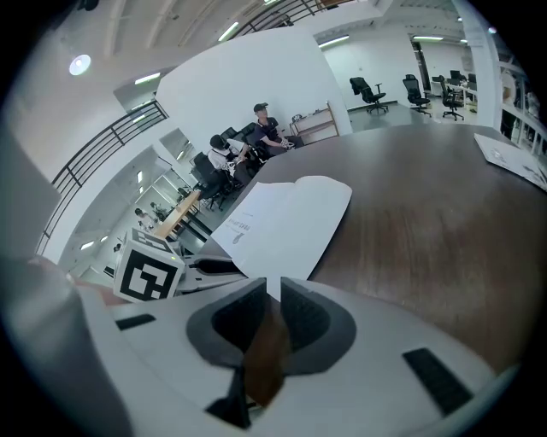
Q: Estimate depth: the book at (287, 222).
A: 27 cm
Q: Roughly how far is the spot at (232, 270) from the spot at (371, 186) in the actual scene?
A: 34 cm
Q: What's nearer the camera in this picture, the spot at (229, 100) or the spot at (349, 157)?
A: The spot at (349, 157)
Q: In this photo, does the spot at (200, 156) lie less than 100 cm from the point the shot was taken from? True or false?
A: False
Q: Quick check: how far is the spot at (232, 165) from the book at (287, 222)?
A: 179 cm
